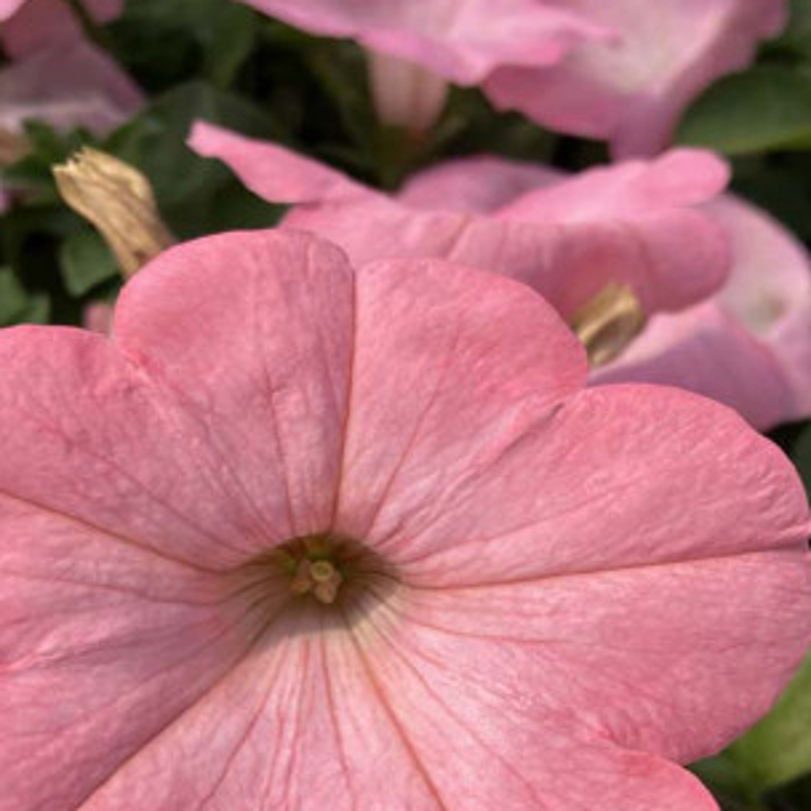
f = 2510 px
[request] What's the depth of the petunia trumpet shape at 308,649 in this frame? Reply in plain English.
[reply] The petunia trumpet shape at 308,649 lies at roughly 7.3 in from the camera.
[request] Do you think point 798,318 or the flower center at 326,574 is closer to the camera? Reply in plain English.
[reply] Between point 798,318 and the flower center at 326,574, the one closer to the camera is the flower center at 326,574.
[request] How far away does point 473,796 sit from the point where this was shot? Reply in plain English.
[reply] Looking through the camera, point 473,796 is about 6.8 in away.
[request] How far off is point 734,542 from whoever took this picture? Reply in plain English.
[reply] By my estimate, point 734,542 is 6.8 in from the camera.
